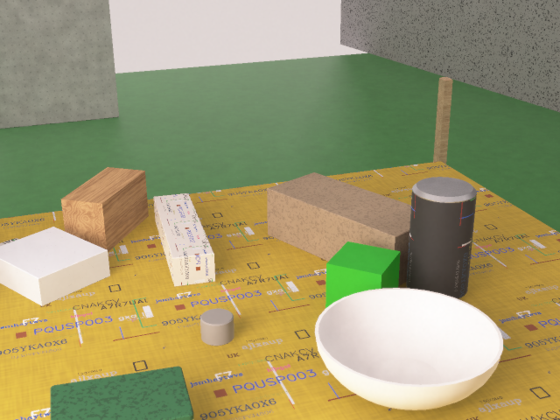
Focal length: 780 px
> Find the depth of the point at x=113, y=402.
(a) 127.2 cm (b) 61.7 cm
(b) 61.7 cm
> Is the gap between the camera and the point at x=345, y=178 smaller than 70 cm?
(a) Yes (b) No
(b) No
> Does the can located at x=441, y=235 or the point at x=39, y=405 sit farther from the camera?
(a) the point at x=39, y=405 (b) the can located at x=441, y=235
(b) the can located at x=441, y=235
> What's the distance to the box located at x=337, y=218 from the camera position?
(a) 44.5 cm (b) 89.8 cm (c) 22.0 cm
(b) 89.8 cm
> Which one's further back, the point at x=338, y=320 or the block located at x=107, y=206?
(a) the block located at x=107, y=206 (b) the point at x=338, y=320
(a) the block located at x=107, y=206
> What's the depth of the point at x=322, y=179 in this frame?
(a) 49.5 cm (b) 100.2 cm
(b) 100.2 cm
